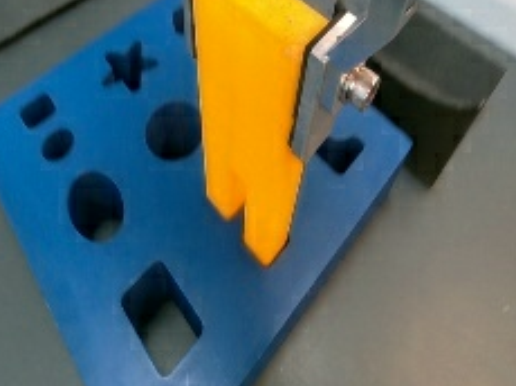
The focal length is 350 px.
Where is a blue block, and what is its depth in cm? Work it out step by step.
Pixel: (68, 155)
Edges: (2, 103), (299, 313)
Size in the image = √((299 - 2)² + (313 - 103)²) = 364 px
Real size ≈ 23.6 cm
Distance from the camera = focal length · real size / size in the image = 350 · 23.6 / 364 = 22.7 cm
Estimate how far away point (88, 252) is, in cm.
20.4
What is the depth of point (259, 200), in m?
0.167
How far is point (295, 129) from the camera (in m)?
0.123
